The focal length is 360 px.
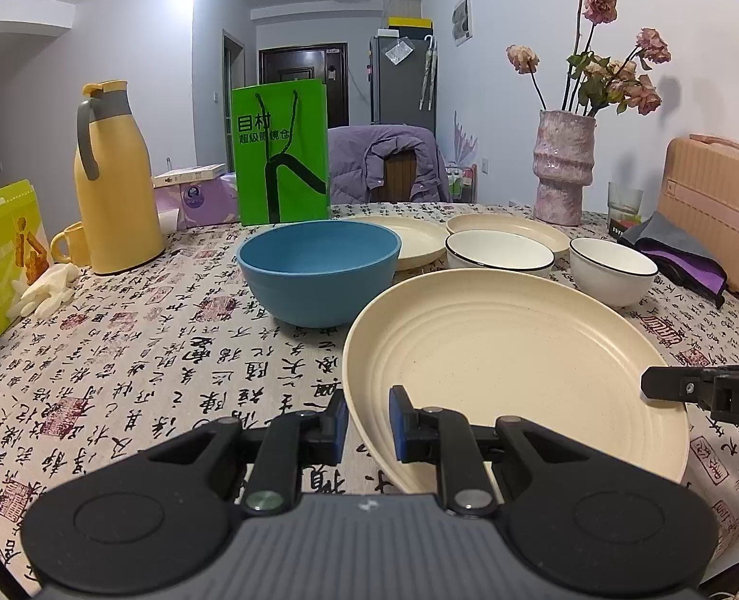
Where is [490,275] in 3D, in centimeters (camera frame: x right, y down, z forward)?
(8.4, -1.7, 23.9)

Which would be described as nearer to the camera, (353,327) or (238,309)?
(353,327)

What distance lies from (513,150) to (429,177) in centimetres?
68.0

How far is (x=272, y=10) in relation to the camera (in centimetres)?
346.1

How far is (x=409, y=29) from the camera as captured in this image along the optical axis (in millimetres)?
2600

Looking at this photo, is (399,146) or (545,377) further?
(399,146)

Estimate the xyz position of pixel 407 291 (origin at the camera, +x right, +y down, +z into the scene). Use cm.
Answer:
(2.3, -0.5, 22.1)

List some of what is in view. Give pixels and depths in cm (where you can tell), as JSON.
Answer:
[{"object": "green bag", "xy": [281, 153], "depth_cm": 61.3}, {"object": "pink case", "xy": [711, 206]}, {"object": "green box", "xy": [14, 249]}, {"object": "glass", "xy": [624, 201]}, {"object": "yellow mug", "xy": [71, 244], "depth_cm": 50.2}, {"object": "blue bowl", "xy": [320, 273]}]

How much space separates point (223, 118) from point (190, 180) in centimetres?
321.6

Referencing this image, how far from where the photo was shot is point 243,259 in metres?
0.309

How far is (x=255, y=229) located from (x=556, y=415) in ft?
1.982

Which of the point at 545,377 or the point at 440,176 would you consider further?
the point at 440,176

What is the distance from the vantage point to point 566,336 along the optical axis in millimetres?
215

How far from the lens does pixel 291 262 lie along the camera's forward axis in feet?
1.242

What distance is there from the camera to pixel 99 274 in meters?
0.475

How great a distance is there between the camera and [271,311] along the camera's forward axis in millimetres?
303

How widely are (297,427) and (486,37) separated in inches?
90.25

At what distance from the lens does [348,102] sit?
441.7cm
